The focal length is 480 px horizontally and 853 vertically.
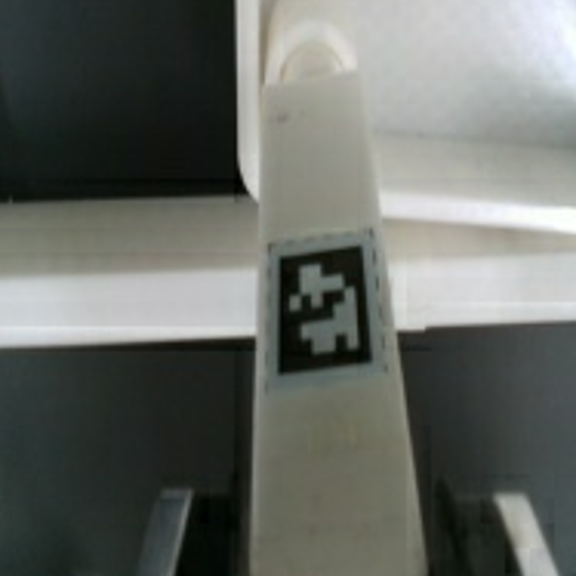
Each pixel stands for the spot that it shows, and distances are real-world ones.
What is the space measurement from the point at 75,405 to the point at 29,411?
0.024 metres

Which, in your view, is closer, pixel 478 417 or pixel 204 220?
pixel 204 220

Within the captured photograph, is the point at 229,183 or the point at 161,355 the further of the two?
the point at 161,355

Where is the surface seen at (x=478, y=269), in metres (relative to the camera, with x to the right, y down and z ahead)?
(0.077, -0.004, 0.193)

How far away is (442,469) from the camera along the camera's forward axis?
279 mm

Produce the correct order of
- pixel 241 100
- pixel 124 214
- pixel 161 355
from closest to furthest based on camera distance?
pixel 241 100
pixel 124 214
pixel 161 355

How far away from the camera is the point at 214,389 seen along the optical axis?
0.257 meters

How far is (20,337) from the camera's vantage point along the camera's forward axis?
20.1 cm

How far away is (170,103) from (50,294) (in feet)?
0.204

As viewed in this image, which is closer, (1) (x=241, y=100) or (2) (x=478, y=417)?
(1) (x=241, y=100)

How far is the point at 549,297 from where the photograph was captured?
0.645 feet

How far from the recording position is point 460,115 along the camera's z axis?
0.650 feet

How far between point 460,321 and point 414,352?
4.6cm

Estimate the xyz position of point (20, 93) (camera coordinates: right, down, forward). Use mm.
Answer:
(-106, -43, 198)

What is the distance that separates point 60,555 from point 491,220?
0.272 meters

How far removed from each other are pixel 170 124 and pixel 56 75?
0.143 feet

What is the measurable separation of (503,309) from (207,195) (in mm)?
129

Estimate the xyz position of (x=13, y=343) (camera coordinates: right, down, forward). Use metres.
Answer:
(-0.110, 0.012, 0.203)

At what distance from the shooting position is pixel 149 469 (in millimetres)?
279

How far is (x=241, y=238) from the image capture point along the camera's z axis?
19.8 cm

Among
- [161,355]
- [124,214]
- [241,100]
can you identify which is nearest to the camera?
[241,100]

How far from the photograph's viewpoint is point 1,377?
0.255 m

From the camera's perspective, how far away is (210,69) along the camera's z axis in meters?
0.193
